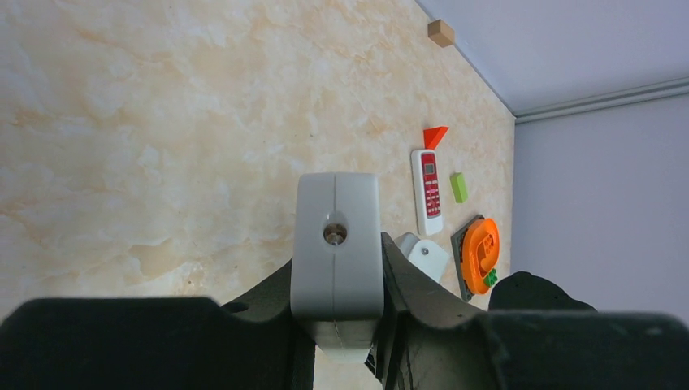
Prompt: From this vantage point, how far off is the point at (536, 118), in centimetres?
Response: approx. 91.3 centimetres

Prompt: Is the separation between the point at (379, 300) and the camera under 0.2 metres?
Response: yes

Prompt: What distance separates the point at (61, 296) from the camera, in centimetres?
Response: approx. 23.0 centimetres

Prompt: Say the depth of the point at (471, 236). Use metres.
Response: approx. 0.626 metres

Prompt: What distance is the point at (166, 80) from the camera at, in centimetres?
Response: approx. 28.6 centimetres

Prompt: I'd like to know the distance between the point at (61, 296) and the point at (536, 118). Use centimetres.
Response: approx. 100.0 centimetres

